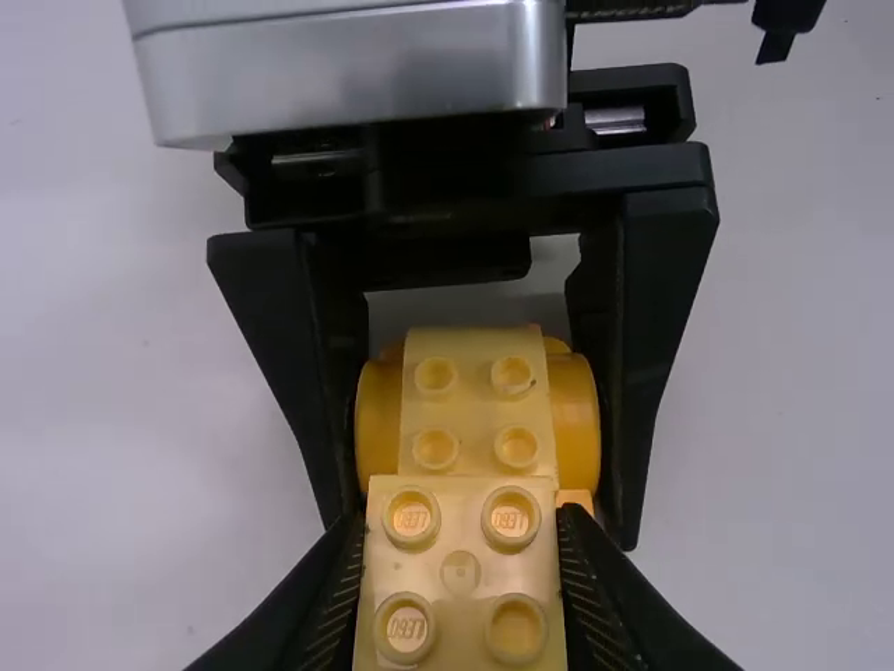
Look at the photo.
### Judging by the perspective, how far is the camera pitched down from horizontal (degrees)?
Approx. 55°

